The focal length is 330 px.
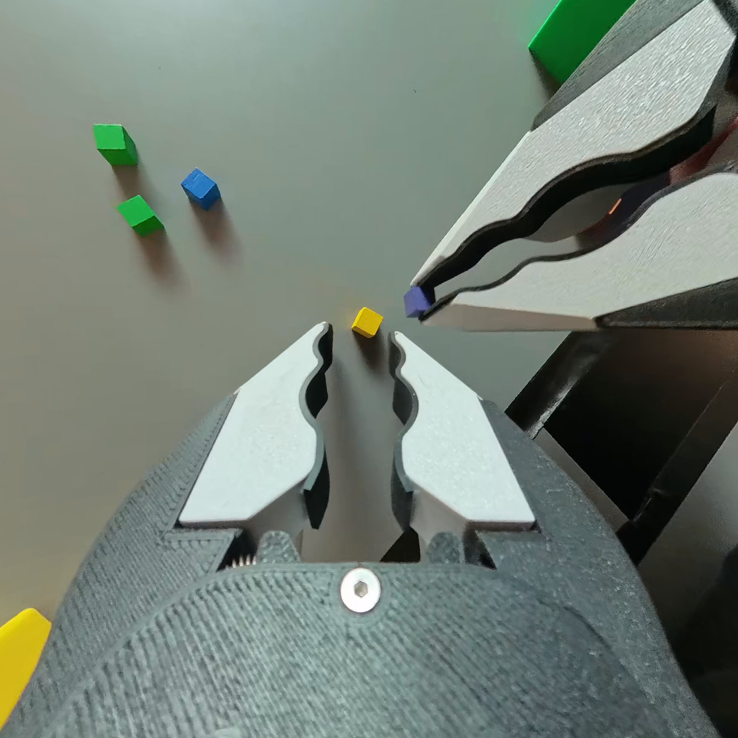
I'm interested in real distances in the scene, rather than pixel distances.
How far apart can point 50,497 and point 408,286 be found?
0.583ft

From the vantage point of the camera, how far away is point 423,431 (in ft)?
0.276

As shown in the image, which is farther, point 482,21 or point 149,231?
point 482,21

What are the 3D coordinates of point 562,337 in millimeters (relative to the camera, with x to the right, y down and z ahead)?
(109, -18, 186)

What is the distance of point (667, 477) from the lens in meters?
0.200

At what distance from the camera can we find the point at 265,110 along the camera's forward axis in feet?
0.500

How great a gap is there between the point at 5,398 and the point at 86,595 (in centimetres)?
12.6

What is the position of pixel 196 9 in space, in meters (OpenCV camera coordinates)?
(-0.078, -0.163, 0.146)

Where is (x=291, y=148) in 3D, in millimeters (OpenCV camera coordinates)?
(-37, -105, 155)

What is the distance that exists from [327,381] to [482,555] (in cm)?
10.7

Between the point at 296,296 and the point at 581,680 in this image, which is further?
the point at 296,296

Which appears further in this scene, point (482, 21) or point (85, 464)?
point (482, 21)

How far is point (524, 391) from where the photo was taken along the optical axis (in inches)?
7.10

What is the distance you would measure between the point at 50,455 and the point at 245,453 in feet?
0.370

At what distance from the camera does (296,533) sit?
0.075 meters

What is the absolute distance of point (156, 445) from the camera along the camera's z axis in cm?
14.0

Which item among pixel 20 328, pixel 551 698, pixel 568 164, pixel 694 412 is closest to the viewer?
pixel 551 698

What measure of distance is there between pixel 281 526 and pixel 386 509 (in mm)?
105

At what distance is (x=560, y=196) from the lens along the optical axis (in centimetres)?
10.4

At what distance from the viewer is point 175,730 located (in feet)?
0.125

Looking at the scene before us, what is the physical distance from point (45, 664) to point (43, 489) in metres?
0.120

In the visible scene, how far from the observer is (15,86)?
130 mm

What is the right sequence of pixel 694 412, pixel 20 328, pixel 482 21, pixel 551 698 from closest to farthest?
pixel 551 698 < pixel 20 328 < pixel 482 21 < pixel 694 412
